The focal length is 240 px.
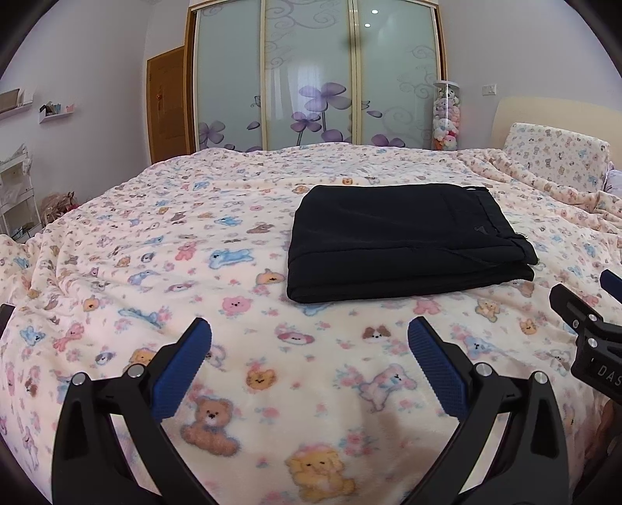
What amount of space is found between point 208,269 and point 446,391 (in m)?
0.251

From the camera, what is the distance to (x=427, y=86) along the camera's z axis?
166.8 centimetres

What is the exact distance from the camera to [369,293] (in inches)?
8.09

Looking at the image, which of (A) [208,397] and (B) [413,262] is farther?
(B) [413,262]

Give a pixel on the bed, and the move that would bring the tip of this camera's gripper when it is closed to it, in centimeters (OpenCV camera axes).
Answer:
[117, 241], offset (-35.4, -5.8, 20.0)

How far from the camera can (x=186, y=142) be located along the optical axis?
6.591ft

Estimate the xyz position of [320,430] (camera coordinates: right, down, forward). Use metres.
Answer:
(0.005, 0.093, 0.101)

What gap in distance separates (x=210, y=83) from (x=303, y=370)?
8.440ft

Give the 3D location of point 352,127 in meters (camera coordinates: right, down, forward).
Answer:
(0.383, -1.165, 1.946)

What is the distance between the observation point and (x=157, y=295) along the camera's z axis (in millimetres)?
206

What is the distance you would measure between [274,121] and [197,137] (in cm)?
82.9

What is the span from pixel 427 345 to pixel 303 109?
2261 millimetres

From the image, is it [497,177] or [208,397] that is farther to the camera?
[497,177]

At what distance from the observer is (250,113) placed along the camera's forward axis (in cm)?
192.1

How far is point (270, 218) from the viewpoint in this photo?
378 millimetres

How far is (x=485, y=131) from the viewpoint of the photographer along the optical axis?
49.12 inches

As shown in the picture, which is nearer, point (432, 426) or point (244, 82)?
point (432, 426)

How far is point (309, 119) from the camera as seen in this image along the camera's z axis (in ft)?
6.352

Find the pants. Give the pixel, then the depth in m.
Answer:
(408, 241), 0.231 m
